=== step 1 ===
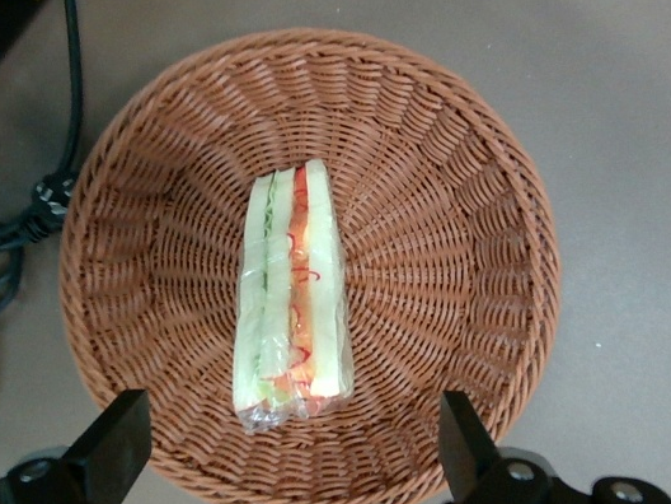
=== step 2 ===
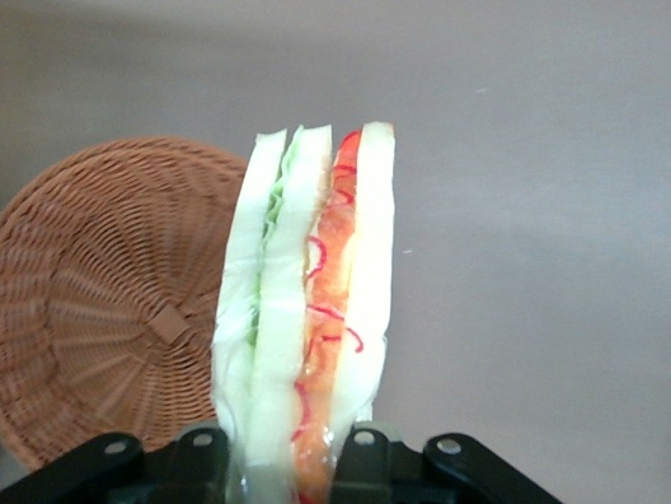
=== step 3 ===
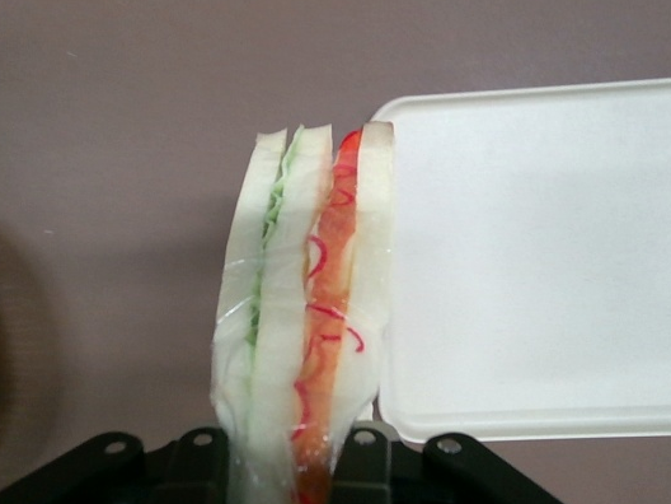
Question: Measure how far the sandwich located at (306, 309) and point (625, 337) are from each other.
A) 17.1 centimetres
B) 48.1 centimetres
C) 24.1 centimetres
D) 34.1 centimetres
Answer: D)

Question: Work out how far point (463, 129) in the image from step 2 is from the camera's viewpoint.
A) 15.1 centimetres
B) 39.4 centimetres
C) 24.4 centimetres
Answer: B)

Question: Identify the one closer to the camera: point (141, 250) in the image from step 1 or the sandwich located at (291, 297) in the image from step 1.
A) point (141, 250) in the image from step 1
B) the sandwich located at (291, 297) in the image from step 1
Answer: B)

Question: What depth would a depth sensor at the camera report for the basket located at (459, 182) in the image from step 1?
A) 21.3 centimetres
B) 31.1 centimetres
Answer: B)

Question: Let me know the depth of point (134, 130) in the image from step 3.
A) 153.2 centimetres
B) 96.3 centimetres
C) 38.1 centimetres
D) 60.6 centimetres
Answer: C)

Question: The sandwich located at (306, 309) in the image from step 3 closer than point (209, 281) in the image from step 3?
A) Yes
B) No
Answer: A)

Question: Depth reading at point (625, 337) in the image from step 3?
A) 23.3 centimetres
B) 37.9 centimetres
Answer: B)

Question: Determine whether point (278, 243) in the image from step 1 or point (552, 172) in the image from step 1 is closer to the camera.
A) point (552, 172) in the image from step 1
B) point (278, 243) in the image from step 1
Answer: B)

